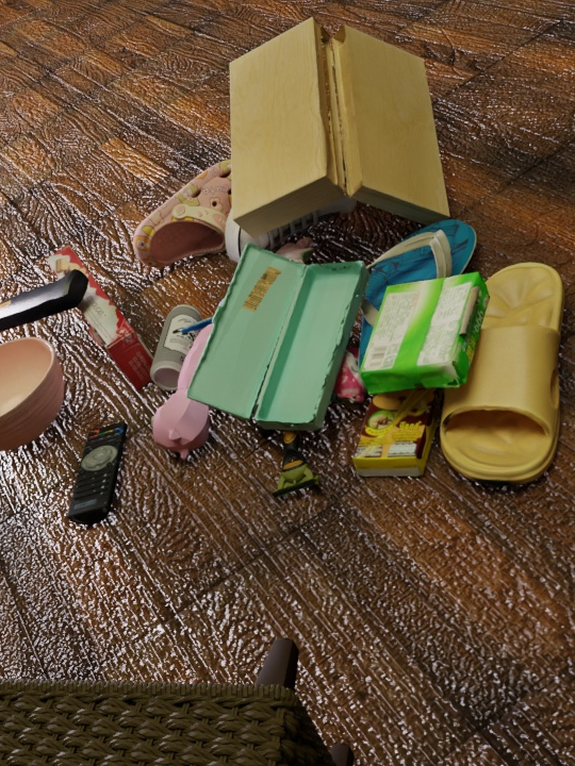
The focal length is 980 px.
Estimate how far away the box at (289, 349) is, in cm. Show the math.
Edges: (317, 263), (263, 428)
Real size parallel to the image plane ≈ 16.8 cm
Size in pixels = √((317 - 263)² + (428 - 263)²) = 174 px
Depth = focal length × real size / size in pixels = 980 × 16.8 / 174 = 94.6 cm
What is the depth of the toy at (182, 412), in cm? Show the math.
Edges: (214, 326), (154, 441)
Real size parallel to the image plane ≈ 13.1 cm
Size in pixels = √((214 - 154)² + (441 - 326)²) = 130 px
Depth = focal length × real size / size in pixels = 980 × 13.1 / 130 = 98.8 cm
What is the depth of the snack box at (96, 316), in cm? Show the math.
Edges: (52, 252), (149, 381)
Real size parallel to the image plane ≈ 19.6 cm
Size in pixels = √((149 - 52)² + (381 - 252)²) = 161 px
Depth = focal length × real size / size in pixels = 980 × 19.6 / 161 = 119.3 cm
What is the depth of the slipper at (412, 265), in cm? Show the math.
Edges: (360, 334), (475, 232)
Real size parallel to the image plane ≈ 15.4 cm
Size in pixels = √((475 - 360)² + (334 - 232)²) = 154 px
Depth = focal length × real size / size in pixels = 980 × 15.4 / 154 = 98.0 cm
